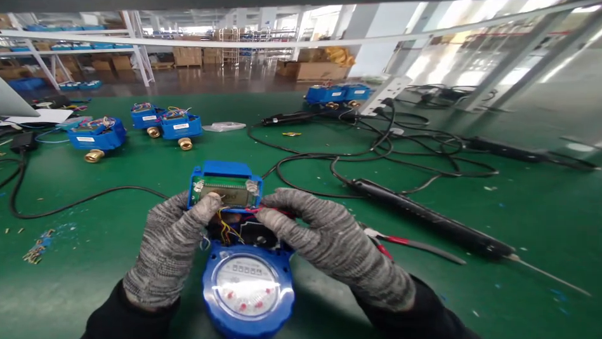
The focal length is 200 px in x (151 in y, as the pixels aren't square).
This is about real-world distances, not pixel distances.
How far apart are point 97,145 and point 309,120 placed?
0.739 metres

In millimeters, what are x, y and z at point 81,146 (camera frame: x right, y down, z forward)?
(-541, -66, 334)

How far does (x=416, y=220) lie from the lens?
0.447 metres

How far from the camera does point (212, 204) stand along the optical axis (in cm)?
17.4

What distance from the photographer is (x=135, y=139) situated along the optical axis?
1.655 ft

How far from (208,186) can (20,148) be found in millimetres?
733

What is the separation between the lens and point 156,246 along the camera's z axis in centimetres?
14.5

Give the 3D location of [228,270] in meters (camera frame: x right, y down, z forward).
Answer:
(-0.073, 0.140, 0.213)

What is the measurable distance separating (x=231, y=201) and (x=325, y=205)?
0.285 feet

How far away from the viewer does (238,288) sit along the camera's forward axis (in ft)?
0.669

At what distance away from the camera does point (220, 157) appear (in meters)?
0.518

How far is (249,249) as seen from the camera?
229 mm

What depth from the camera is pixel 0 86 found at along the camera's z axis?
0.251 meters

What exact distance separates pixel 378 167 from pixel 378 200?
0.182 meters

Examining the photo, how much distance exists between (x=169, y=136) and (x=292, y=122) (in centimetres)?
47.9

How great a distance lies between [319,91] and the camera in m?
0.912

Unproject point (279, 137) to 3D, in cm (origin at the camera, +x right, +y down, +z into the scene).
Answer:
(-6.3, -13.5, 66.4)
